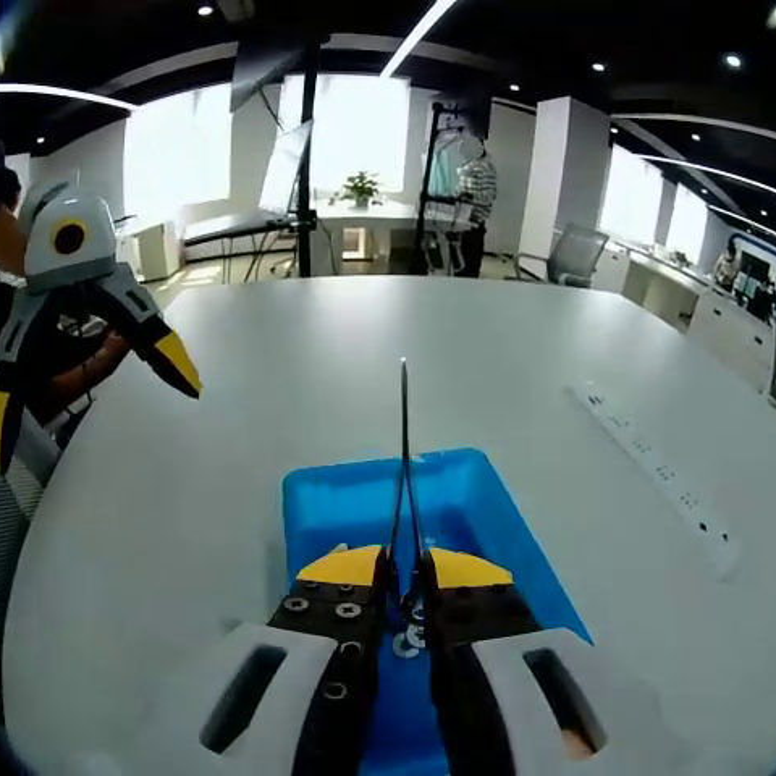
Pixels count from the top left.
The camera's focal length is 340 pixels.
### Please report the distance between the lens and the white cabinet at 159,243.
283.7 centimetres.

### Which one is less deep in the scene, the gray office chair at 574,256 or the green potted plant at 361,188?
The gray office chair.

